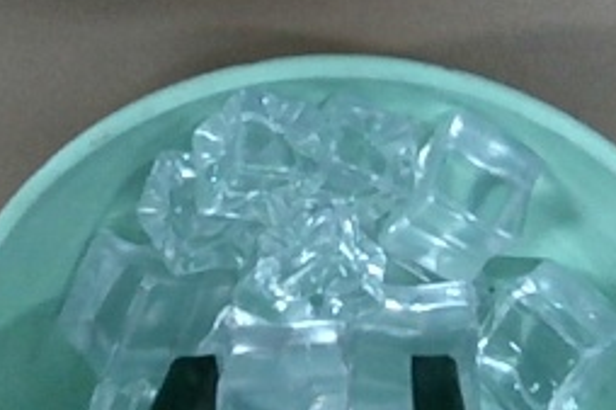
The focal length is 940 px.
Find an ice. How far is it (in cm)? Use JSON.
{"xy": [478, 173], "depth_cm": 17.6}
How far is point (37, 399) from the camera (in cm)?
17.5
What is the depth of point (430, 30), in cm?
19.0
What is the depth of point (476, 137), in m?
0.171
